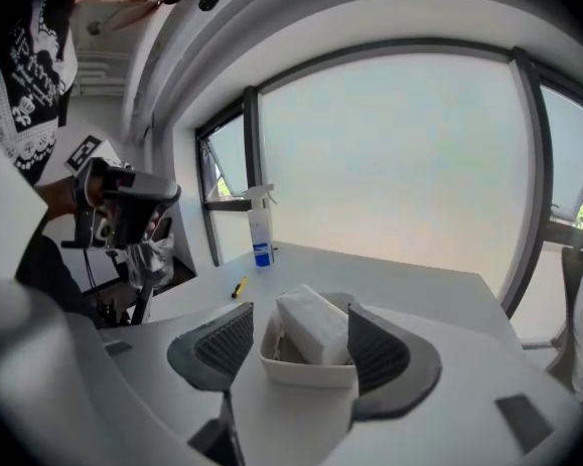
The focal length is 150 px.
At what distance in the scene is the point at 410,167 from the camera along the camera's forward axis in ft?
1.82

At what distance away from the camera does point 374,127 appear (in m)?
0.59

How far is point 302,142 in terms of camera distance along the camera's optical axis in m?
0.83

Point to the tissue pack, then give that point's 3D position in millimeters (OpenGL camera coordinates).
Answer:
(312, 326), at (21, -97, -143)

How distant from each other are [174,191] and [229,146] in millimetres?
1361

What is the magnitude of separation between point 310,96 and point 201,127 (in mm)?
1260

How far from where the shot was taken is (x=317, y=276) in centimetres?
39.9

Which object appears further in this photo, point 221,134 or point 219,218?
point 219,218

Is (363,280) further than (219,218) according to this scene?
No

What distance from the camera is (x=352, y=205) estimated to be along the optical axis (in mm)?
765

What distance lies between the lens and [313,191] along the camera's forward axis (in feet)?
2.88

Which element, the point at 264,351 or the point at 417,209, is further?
the point at 417,209

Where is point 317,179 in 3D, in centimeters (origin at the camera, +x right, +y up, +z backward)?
(14.9, 30.8, -84.4)

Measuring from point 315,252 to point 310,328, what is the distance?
414 mm

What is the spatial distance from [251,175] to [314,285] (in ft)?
3.00

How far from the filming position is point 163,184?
15.7cm

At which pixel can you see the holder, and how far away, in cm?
(306, 369), 12.8 cm

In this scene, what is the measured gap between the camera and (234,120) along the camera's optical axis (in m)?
1.07

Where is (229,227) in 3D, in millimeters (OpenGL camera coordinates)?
(-639, 52, -1507)
